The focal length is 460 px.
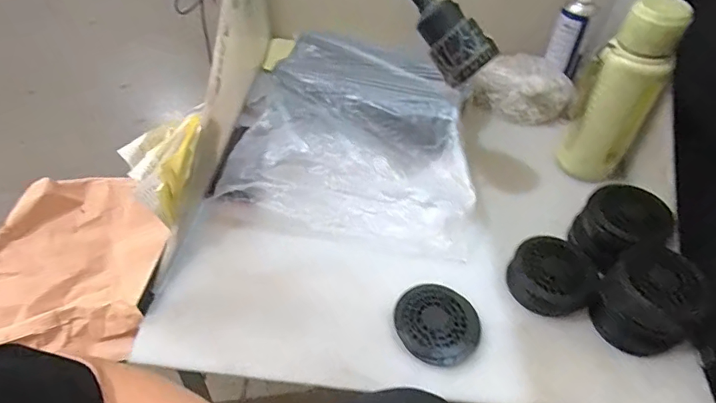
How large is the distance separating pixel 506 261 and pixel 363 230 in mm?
204

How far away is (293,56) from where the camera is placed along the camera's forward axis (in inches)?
30.94

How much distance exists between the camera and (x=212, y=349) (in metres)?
0.546

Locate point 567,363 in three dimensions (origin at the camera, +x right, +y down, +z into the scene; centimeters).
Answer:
(25.4, 19.7, 56.3)

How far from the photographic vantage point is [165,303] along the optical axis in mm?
572

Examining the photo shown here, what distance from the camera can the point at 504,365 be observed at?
54.7cm

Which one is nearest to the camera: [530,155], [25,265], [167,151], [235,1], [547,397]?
[547,397]

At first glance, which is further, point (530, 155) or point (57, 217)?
point (57, 217)

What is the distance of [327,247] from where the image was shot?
0.620 m

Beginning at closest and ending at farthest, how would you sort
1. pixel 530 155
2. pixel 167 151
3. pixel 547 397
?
pixel 547 397, pixel 167 151, pixel 530 155

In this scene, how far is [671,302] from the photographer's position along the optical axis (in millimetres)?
529

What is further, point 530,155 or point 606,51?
point 530,155

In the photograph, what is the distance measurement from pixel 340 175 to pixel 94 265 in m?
0.702

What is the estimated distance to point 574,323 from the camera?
0.595 meters

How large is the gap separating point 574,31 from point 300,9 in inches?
20.91

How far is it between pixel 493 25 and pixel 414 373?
0.701 m

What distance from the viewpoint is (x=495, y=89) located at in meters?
0.856

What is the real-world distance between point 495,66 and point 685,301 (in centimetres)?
52.9

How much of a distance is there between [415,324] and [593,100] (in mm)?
409

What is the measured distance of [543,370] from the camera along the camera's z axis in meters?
0.552

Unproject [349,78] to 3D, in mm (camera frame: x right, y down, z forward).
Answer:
(-15, -199, 752)

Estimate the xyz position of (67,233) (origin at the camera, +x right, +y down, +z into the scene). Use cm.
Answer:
(-66.3, 7.4, 105.7)
